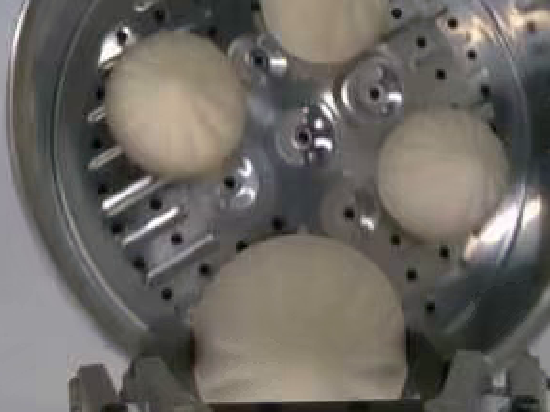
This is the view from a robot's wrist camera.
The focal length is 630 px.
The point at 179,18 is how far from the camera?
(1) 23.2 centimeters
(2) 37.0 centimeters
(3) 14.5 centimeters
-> (2) 37.0 centimeters
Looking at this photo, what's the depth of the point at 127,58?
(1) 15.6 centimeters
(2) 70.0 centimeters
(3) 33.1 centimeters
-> (3) 33.1 centimeters
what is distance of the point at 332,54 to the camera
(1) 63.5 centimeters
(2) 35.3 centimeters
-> (2) 35.3 centimeters
